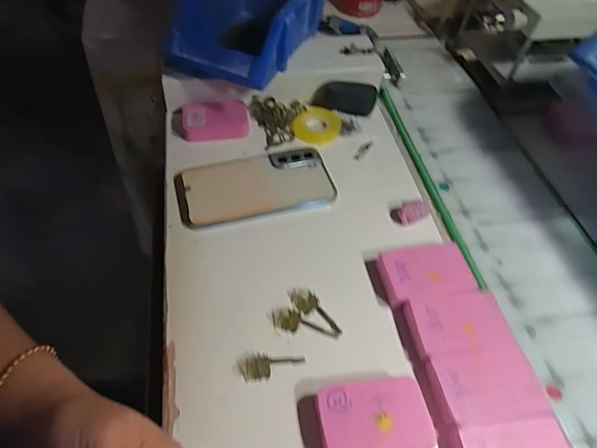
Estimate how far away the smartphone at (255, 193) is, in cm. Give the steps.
Edges: (177, 202), (328, 172)
True span across the view ≈ 15.3 cm
Apparent span = √((328 − 177)² + (202 − 172)²) = 154 px
Focal length ≈ 430 px
Distance = focal length × true span / apparent span = 430 × 15.3 / 154 = 42.7 cm
